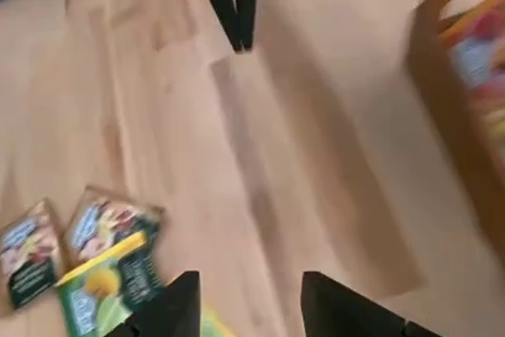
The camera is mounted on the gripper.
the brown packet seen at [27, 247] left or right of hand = left
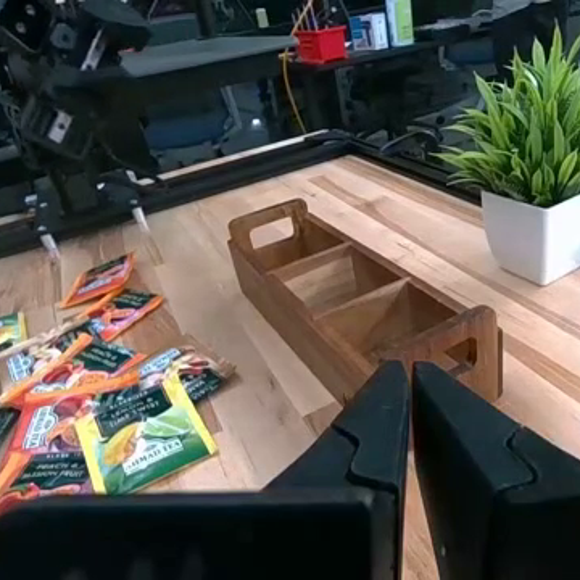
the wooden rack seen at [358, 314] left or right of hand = left
